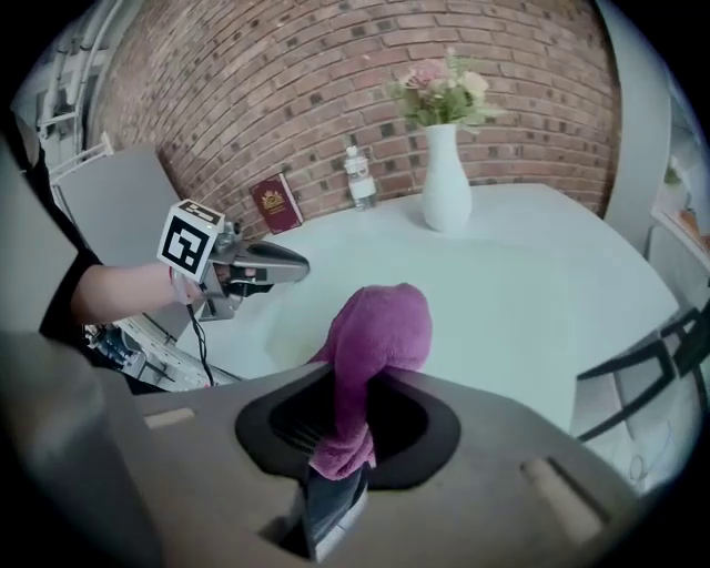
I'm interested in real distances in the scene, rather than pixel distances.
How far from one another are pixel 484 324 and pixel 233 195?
951 mm

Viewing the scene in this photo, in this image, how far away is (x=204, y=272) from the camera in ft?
0.52

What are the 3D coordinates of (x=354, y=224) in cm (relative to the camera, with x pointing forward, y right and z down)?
(49.2, 1.3, -16.4)

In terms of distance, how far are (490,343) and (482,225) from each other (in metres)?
0.27

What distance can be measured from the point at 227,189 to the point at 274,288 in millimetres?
633

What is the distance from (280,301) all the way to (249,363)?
13.3 centimetres

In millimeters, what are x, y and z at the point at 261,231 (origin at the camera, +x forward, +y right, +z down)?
(758, -440, -235)

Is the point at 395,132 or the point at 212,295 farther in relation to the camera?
the point at 395,132

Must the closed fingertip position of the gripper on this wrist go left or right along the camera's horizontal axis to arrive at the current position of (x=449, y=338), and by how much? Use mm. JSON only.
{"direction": "right", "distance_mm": 122}

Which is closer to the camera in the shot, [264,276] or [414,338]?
[414,338]

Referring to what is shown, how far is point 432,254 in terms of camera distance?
0.29 metres

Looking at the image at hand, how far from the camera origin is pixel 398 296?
4.18 inches

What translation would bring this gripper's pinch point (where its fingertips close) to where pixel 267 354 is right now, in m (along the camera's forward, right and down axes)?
(0.129, -0.122, 0.066)

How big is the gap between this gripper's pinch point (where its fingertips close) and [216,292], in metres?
0.18

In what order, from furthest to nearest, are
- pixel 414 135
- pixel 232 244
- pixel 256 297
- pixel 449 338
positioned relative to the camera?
pixel 414 135, pixel 256 297, pixel 232 244, pixel 449 338

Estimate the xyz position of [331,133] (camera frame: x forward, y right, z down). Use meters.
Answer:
(0.452, -0.063, -0.483)

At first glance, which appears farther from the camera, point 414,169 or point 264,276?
point 414,169

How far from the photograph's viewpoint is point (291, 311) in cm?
29.4

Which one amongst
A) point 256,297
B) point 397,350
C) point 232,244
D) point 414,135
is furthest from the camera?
point 414,135

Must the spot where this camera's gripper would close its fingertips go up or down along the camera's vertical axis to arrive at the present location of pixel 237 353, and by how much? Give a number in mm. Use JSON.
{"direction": "down", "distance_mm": 81}

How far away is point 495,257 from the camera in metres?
0.23

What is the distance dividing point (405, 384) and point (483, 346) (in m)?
0.15

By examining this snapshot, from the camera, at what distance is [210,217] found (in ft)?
0.54

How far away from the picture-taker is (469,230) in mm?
301

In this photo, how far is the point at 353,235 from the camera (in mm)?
437

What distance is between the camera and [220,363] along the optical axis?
0.815 feet

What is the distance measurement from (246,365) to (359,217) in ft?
1.60
